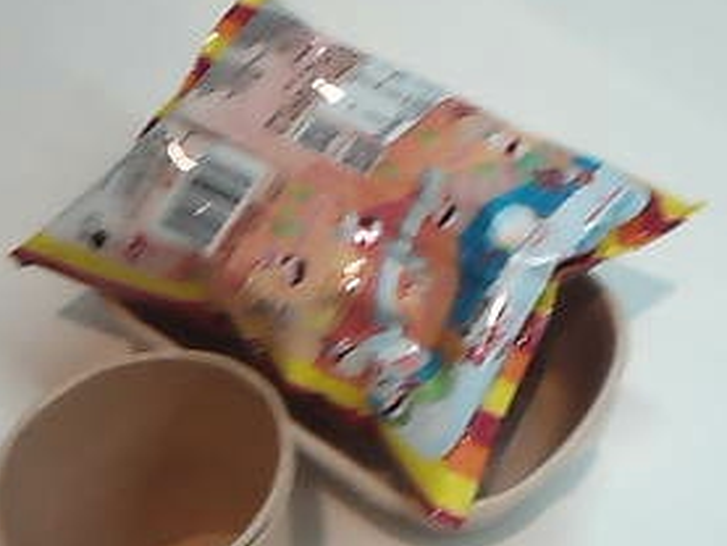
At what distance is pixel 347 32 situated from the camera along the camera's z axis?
585 millimetres

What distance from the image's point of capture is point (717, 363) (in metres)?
0.442

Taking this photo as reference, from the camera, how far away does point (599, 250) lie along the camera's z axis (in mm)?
379

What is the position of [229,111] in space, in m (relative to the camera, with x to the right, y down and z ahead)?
(-0.044, -0.054, 0.404)

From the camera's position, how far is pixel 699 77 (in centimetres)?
54.6

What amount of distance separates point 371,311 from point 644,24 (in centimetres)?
27.5

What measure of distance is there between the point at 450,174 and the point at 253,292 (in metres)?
0.072

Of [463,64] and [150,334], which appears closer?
[150,334]

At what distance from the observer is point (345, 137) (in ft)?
1.282

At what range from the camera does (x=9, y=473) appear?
326 millimetres

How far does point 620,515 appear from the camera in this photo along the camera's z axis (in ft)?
1.334

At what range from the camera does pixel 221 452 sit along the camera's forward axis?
0.367 metres

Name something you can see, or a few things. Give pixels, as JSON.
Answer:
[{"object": "beige box", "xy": [565, 402]}]

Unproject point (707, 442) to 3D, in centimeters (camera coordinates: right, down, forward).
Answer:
(12.3, 6.1, 42.1)

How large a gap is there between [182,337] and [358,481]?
86 mm

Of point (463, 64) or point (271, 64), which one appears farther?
point (463, 64)

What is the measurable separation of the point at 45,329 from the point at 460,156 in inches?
7.58

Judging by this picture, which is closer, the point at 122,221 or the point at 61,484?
the point at 61,484
